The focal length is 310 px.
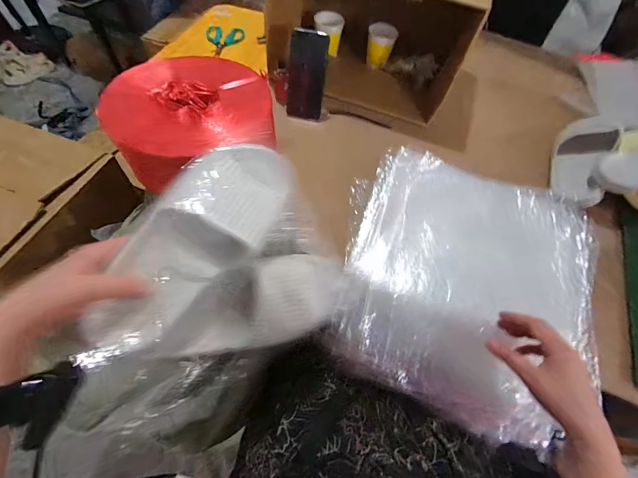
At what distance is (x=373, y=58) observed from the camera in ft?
2.578

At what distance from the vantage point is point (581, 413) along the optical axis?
0.337 meters

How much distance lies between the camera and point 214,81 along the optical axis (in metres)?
0.553

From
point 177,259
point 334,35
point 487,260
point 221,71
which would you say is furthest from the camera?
point 334,35

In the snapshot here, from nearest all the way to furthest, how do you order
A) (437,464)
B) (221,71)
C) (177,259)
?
(177,259)
(437,464)
(221,71)

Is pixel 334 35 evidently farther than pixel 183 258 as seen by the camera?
Yes

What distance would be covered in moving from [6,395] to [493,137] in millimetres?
1004

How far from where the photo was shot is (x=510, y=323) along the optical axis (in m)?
0.427

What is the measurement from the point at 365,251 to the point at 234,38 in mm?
764

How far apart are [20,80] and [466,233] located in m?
2.567

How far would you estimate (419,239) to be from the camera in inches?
20.41

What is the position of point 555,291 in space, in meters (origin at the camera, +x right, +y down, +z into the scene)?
(0.370, 0.082, 0.489)

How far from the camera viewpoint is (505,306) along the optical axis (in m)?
0.475

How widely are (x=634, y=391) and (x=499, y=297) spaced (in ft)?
0.828

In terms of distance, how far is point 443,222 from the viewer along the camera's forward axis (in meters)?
0.538

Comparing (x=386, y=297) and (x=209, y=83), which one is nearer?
(x=386, y=297)

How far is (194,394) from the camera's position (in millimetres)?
595

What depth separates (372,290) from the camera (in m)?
0.477

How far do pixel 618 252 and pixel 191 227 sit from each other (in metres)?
0.739

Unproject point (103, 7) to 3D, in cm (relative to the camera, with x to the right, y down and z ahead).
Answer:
(-110.3, -118.7, 160.0)

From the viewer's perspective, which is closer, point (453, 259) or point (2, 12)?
point (453, 259)

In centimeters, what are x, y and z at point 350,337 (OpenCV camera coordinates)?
(4.9, 15.3, 48.5)

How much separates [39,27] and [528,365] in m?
2.974
